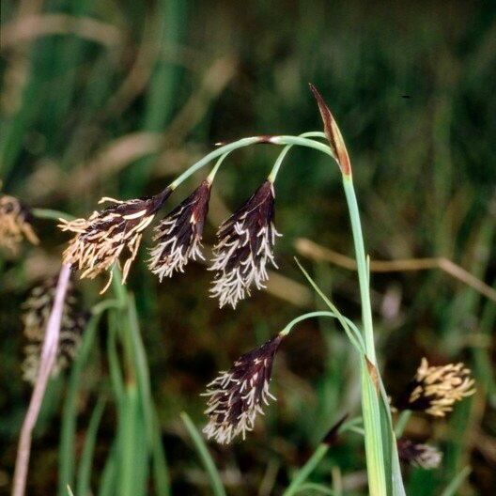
How much distance separates the camera from the brown pointed bract (inches)? Digits only. 7.5
What's the 3D distance the yellow-brown seed head at pixel x=110, y=235 to the thin grass stalk at pixel x=371, y=358 (inches)? Digits only. 1.7
From the camera, how far is the thin grass stalk at pixel x=371, y=358 (inches)? Digits only. 7.6
Compute the depth of the yellow-brown seed head at pixel x=110, y=235 in camera coordinates. In inches, please. Digits only. 7.4
